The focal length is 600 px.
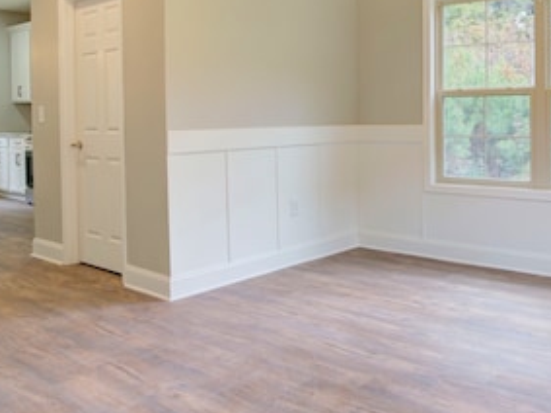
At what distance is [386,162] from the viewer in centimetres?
507

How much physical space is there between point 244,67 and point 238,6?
16.9 inches

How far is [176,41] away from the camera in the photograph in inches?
158

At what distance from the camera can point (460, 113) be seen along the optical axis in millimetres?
4562

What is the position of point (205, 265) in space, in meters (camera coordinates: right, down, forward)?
(-0.43, 0.38, 4.36)

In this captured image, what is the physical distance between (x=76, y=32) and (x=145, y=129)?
1.36 meters

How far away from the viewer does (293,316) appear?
372cm

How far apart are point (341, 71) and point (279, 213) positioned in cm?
133

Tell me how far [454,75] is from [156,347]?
288 centimetres

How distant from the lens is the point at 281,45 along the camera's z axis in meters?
4.59

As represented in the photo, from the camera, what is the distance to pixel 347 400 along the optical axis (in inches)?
104

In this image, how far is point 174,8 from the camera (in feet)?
13.1

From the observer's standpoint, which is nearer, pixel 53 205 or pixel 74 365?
pixel 74 365

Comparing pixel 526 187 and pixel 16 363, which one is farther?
pixel 526 187

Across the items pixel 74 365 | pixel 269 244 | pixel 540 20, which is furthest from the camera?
pixel 269 244

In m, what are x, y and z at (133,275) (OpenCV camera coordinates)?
(-0.92, 0.44, 4.52)

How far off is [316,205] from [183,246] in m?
1.26

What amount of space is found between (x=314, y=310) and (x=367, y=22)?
2.57m

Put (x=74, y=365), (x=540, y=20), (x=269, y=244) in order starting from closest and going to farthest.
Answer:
(x=74, y=365)
(x=540, y=20)
(x=269, y=244)

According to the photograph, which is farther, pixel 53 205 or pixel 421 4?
pixel 53 205

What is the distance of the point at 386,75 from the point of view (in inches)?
195

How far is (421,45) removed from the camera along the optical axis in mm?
4624

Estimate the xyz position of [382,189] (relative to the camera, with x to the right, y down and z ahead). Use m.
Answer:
(0.93, -0.14, 5.15)
